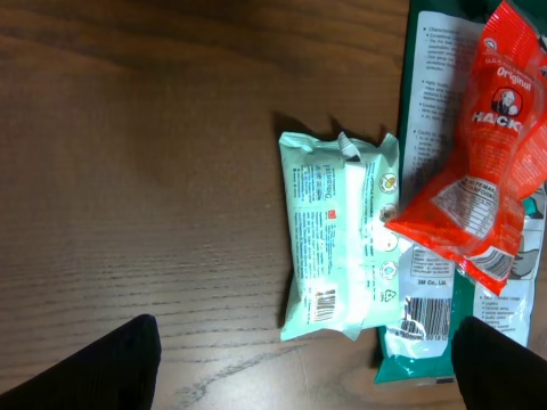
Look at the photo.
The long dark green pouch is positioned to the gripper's right.
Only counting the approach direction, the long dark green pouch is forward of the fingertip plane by 0.138 m.
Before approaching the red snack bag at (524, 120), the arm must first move 0.128 m right and 0.023 m up.
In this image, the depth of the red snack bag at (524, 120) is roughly 0.212 m.
